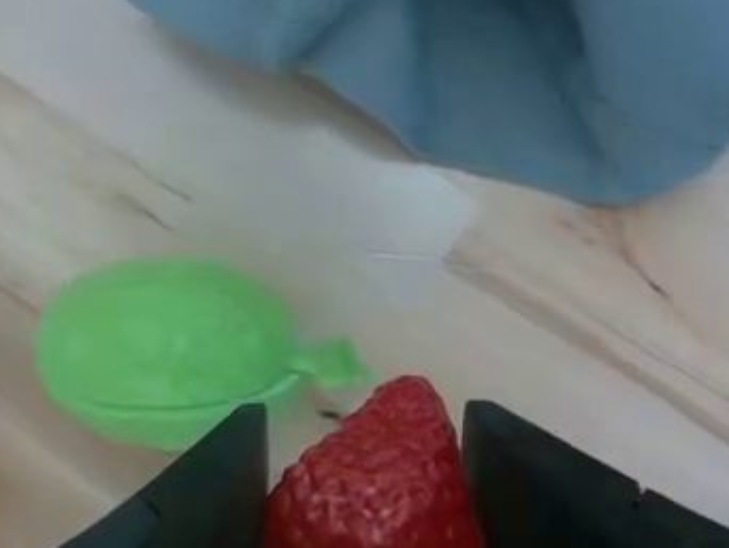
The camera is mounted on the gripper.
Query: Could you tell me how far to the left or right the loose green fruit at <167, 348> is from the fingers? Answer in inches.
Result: 1.6 inches to the left.
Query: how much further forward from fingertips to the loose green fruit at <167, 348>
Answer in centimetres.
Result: 4.8 centimetres.
